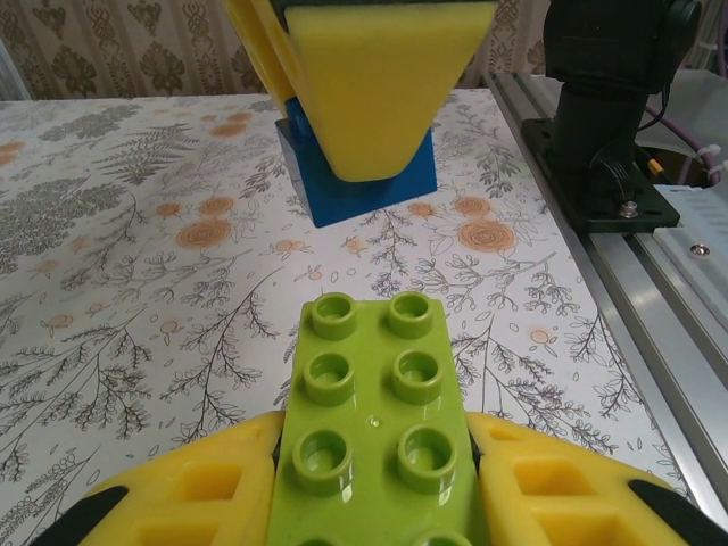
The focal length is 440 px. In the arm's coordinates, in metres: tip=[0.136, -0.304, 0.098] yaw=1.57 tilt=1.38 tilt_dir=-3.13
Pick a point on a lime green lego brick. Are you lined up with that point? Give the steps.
Lime green lego brick: pixel (378, 469)
Spot straight below the gripper: (376, 435)
Error right in the image ≈ 0.001 m
Error up in the image ≈ -0.018 m
Image right, in the arm's axes = (cos(yaw), sin(yaw)) = (cos(1.57), sin(1.57)) = (0.001, 1.000)
Image up, in the arm's axes = (-sin(yaw), cos(yaw)) = (-1.000, 0.001)
Move = error right * image right + error up * image up = 0.001 * (0.001, 1.000) + (-0.018) * (-1.000, 0.001) = (0.018, 0.001) m
Goal = tip + move = (0.136, -0.304) + (0.018, 0.001) = (0.154, -0.303) m
Length of the move = sqrt(0.018^2 + 0.001^2) = 0.018 m
Lined up (within 0.02 m)? 0.018 < 0.02, so yes
